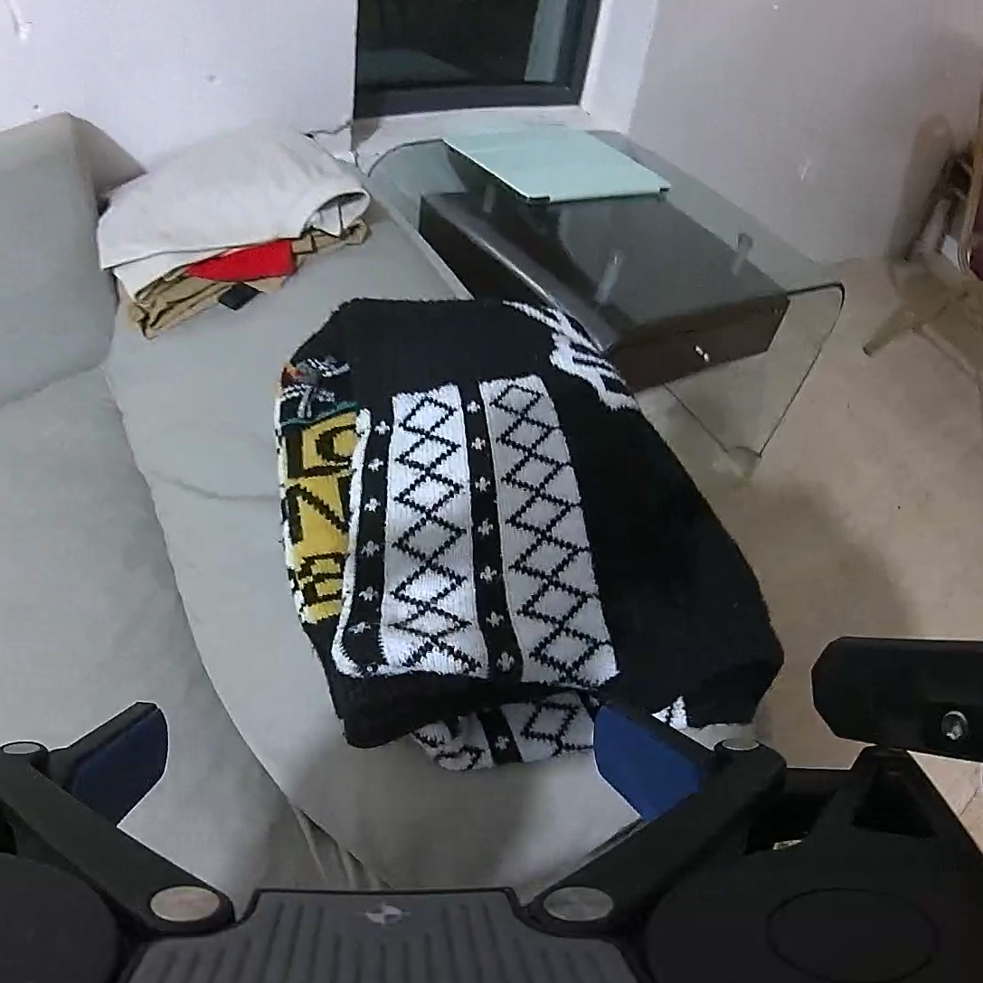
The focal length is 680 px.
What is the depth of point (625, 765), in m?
0.12
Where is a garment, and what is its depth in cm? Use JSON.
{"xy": [495, 535], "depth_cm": 31.9}
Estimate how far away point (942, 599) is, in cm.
91.2
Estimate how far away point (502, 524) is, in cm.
32.1
